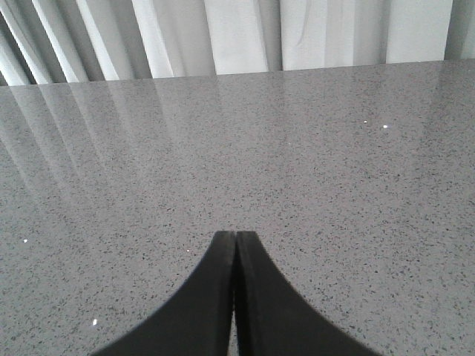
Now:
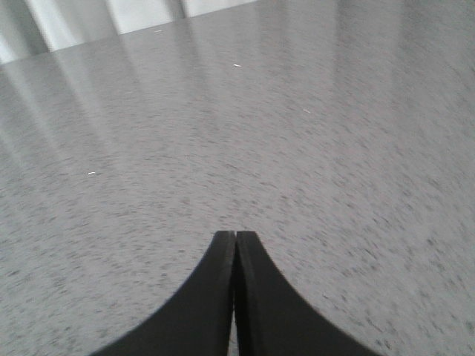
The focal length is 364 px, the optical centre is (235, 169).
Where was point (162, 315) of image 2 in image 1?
on the gripper
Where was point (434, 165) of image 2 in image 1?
out of view
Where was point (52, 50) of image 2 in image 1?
[151, 78]
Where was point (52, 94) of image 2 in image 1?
[152, 138]
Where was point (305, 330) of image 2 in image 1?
on the gripper
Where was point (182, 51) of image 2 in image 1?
[276, 116]
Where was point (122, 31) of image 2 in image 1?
[219, 72]
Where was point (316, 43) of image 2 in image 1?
[416, 146]
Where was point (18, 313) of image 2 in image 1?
out of view
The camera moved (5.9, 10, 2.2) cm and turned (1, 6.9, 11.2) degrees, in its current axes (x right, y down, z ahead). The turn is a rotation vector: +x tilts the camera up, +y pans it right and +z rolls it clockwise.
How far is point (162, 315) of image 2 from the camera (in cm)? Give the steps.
Match in image 1: it moves with the camera, so can't triangulate
Depth by eye: about 6.8 cm
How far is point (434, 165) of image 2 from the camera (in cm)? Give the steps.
Match in image 1: out of view, so can't triangulate
Depth by eye: about 25.2 cm
